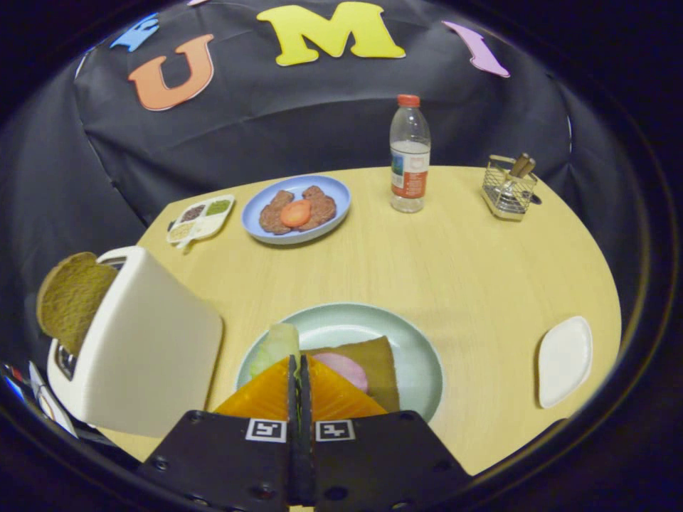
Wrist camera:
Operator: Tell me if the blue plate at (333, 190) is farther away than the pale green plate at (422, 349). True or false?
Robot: True.
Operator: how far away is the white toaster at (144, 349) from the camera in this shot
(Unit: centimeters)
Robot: 12.0 centimeters.
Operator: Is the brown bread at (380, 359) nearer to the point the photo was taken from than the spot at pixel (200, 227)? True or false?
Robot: True.
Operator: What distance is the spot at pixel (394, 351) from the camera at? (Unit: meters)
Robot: 0.218 meters.
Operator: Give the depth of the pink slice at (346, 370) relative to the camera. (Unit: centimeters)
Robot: 19.5 centimeters.
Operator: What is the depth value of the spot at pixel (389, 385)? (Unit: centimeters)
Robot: 18.3 centimeters.
